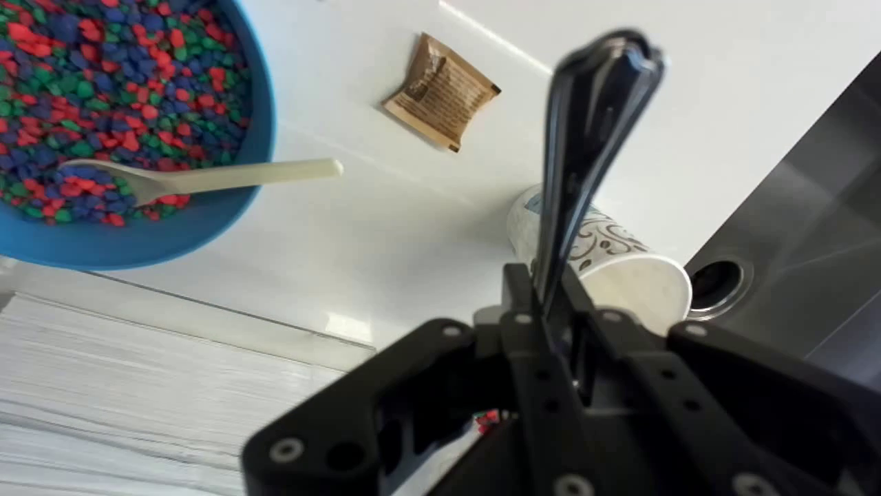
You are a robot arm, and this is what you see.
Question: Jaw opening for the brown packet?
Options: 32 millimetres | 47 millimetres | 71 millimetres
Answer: 47 millimetres

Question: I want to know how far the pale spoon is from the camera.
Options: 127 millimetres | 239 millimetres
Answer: 239 millimetres

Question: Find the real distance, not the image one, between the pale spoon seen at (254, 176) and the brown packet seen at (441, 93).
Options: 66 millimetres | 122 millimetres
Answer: 122 millimetres

